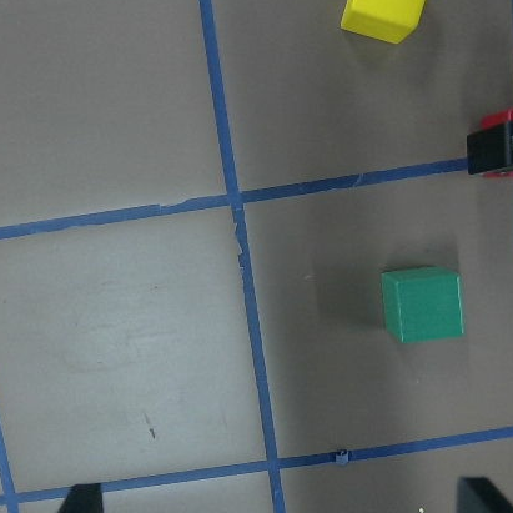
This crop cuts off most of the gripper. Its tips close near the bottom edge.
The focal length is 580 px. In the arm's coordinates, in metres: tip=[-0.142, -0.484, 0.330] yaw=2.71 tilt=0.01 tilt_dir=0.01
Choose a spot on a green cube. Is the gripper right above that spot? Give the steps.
Green cube: pixel (422, 301)
Where the gripper would land: (250, 307)
Error right in the image ≈ 0.130 m
Error up in the image ≈ 0.010 m
Image right, in the arm's axes = (cos(yaw), sin(yaw)) = (cos(2.71), sin(2.71)) = (-0.908, 0.418)
Image up, in the arm's axes = (-sin(yaw), cos(yaw)) = (-0.418, -0.908)
Move = error right × image right + error up × image up = 0.130 × (-0.908, 0.418) + 0.010 × (-0.418, -0.908) = (-0.122, 0.045) m
Goal = tip + move = (-0.142, -0.484) + (-0.122, 0.045) = (-0.264, -0.439) m
Length of the move = √((-0.122)² + 0.045²) = 0.130 m
Lined up (within 0.02 m)? 0.130 ≥ 0.02, so no
